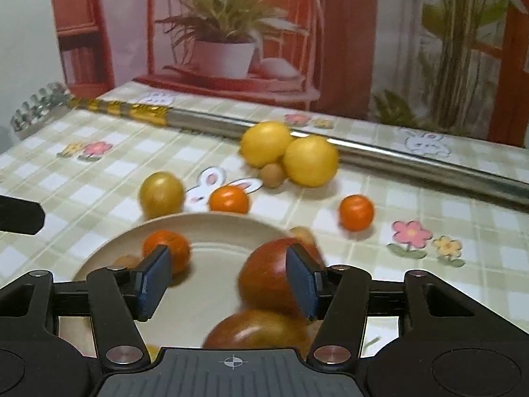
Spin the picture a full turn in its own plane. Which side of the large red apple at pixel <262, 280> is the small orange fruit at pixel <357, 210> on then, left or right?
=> right
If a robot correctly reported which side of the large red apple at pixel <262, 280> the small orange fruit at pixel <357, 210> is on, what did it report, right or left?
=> right
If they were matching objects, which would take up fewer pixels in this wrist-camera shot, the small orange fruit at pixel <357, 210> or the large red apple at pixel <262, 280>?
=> the small orange fruit
